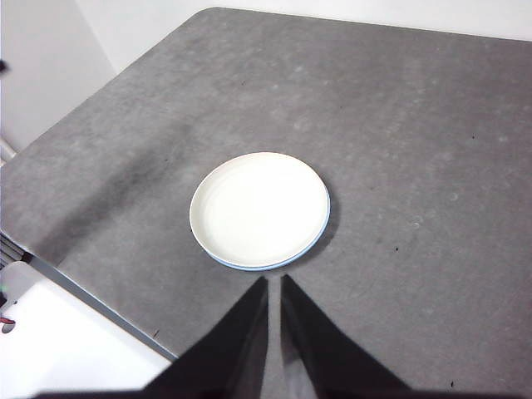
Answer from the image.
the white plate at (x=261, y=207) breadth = 19.9 centimeters
